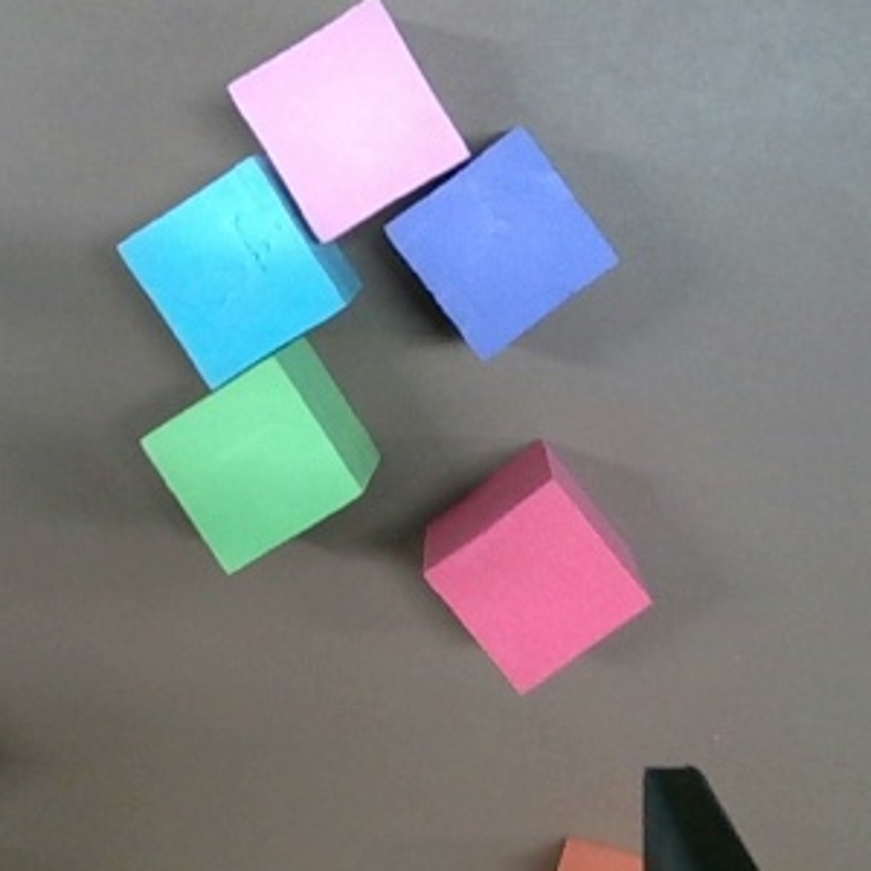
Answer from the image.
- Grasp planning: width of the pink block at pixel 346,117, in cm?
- 5.8 cm
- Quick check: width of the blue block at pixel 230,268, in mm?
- 60 mm
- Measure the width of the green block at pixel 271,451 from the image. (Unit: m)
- 0.073 m
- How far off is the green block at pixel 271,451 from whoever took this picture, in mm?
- 405 mm
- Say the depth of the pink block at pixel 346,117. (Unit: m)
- 0.381 m
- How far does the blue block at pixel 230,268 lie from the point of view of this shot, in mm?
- 396 mm
